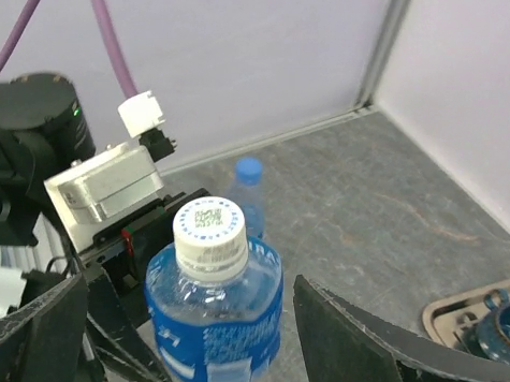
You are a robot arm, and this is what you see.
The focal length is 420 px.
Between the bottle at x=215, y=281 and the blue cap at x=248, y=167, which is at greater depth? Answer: The blue cap.
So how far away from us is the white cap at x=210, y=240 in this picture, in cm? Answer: 16.6 centimeters.
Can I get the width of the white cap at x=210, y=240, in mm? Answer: 28 millimeters.
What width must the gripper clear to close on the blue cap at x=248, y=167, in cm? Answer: 3.3 centimeters.
